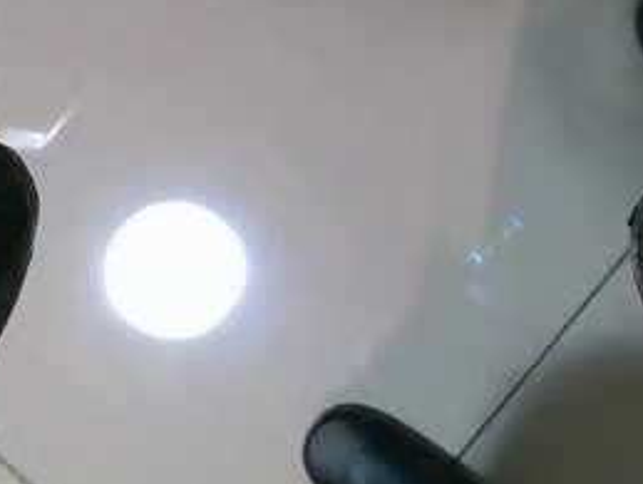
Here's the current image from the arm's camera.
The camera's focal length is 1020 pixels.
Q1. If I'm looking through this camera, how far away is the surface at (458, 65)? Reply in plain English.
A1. From the look of it, the surface at (458, 65) is 26.2 in from the camera.

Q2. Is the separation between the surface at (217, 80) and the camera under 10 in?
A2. No.

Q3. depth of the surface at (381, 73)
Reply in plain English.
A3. The range from the camera to the surface at (381, 73) is 26.3 in.

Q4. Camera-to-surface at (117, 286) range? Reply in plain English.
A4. Measured from the camera, the surface at (117, 286) is 27.0 in away.

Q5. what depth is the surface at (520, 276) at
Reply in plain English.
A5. The distance from the camera to the surface at (520, 276) comes out to 26.4 in.

